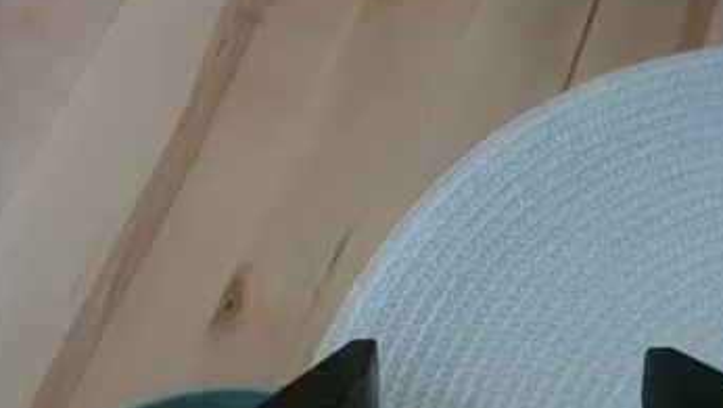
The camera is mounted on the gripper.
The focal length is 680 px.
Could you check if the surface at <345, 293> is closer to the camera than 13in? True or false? True
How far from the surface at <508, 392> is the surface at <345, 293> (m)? 0.067m
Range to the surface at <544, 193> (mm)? 245mm
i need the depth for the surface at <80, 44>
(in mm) 289mm
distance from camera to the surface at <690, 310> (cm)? 22.5cm
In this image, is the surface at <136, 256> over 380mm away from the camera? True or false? False
